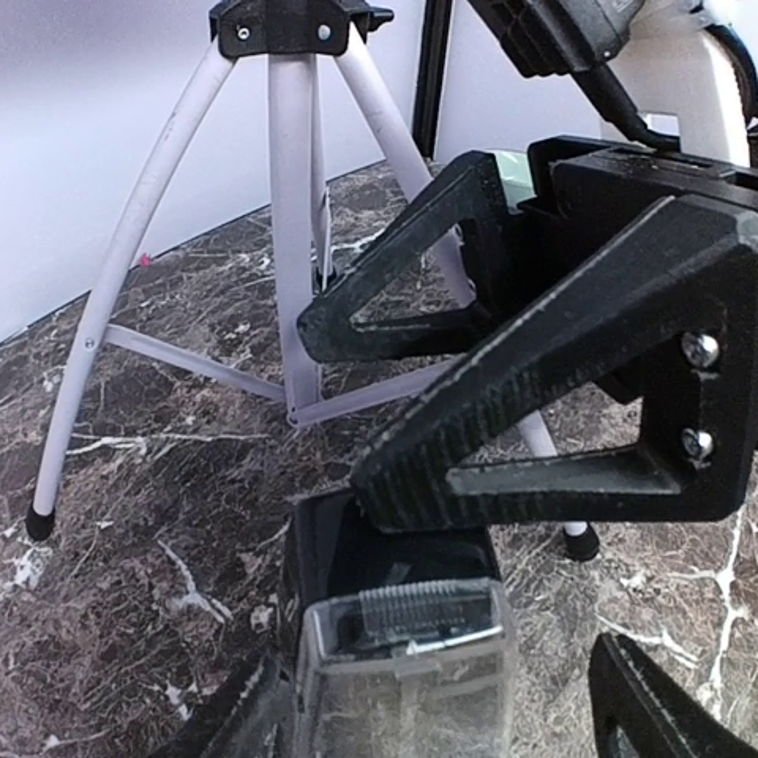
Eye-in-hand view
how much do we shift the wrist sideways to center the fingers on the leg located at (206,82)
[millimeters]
Left by 91 millimeters
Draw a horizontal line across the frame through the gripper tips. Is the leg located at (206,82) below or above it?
Above
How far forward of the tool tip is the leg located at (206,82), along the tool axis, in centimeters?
Approx. 14.4 centimeters
